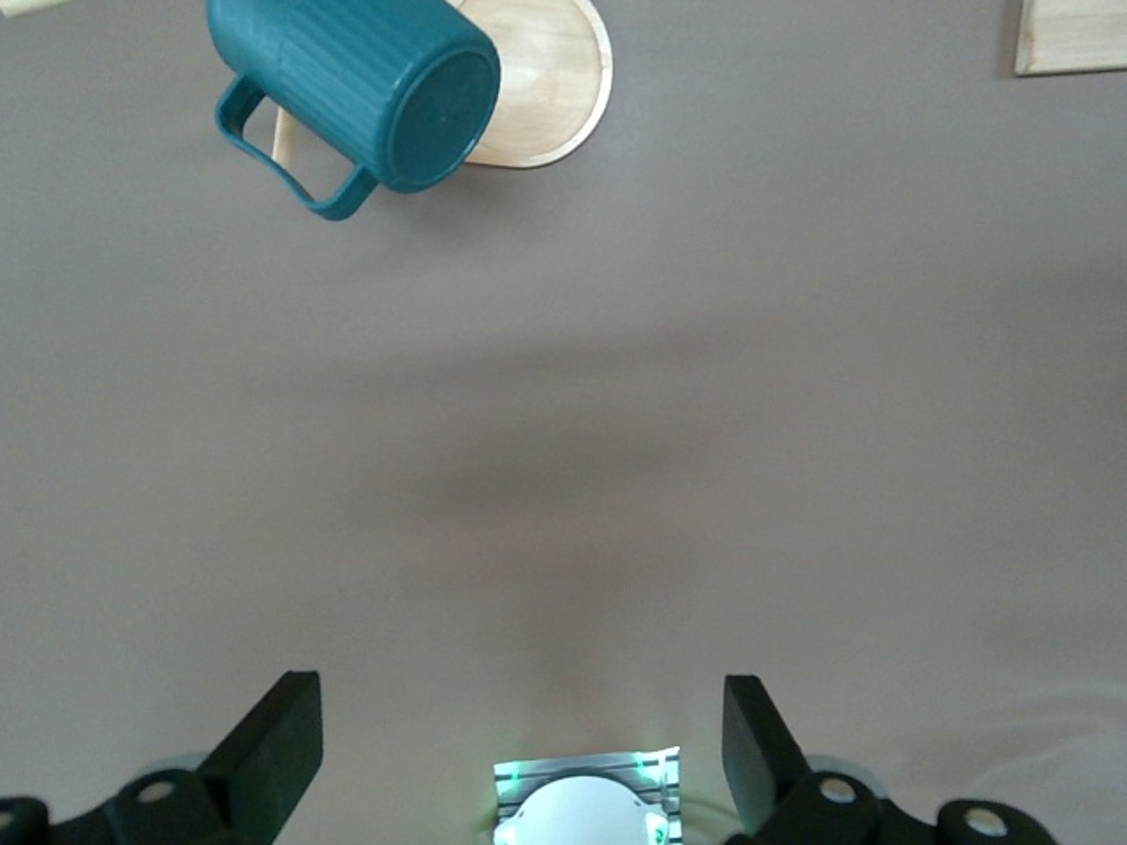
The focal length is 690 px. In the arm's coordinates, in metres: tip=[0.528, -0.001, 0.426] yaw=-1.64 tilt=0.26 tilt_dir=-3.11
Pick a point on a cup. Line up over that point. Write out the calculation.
Cup: pixel (393, 80)
Where the gripper would land: (540, 327)
Offset right in the picture ≈ -0.048 m
Offset up in the picture ≈ 0.152 m
Picture right, in the arm's axes = (cos(yaw), sin(yaw)) = (cos(-1.64), sin(-1.64)) = (-0.069, -0.998)
Picture up, in the arm's axes = (-sin(yaw), cos(yaw)) = (0.998, -0.069)
Move = offset right × picture right + offset up × picture up = -0.048 × (-0.069, -0.998) + 0.152 × (0.998, -0.069) = (0.155, 0.037) m
Goal = tip + move = (0.528, -0.001) + (0.155, 0.037) = (0.683, 0.036) m
Distance to move = √(0.155² + 0.037²) = 0.159 m
Lined up before the move (within 0.02 m)? 0.159 ≥ 0.02, so no
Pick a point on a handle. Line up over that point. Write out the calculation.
Handle: pixel (243, 95)
Where the gripper would land: (540, 327)
Offset right in the picture ≈ -0.122 m
Offset up in the picture ≈ 0.153 m
Picture right, in the arm's axes = (cos(yaw), sin(yaw)) = (cos(-1.64), sin(-1.64)) = (-0.069, -0.998)
Picture up, in the arm's axes = (-sin(yaw), cos(yaw)) = (0.998, -0.069)
Move = offset right × picture right + offset up × picture up = -0.122 × (-0.069, -0.998) + 0.153 × (0.998, -0.069) = (0.161, 0.111) m
Goal = tip + move = (0.528, -0.001) + (0.161, 0.111) = (0.689, 0.110) m
Distance to move = √(0.161² + 0.111²) = 0.196 m
Lined up before the move (within 0.02 m)? 0.196 ≥ 0.02, so no
